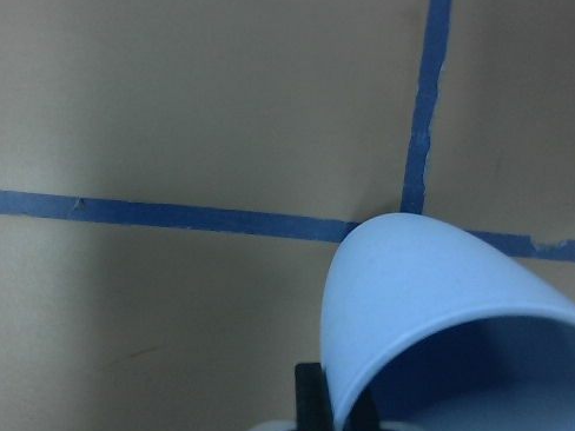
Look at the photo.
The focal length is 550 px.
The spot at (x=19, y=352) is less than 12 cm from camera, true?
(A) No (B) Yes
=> A
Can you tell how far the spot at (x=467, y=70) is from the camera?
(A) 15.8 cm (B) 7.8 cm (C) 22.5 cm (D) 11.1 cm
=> C
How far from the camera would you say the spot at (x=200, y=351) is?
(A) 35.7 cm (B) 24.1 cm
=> B
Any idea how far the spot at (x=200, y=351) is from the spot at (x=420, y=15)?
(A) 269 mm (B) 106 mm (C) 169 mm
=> C
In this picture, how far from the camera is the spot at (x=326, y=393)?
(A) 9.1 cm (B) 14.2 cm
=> B
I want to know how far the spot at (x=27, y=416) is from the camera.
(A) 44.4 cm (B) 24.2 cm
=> B
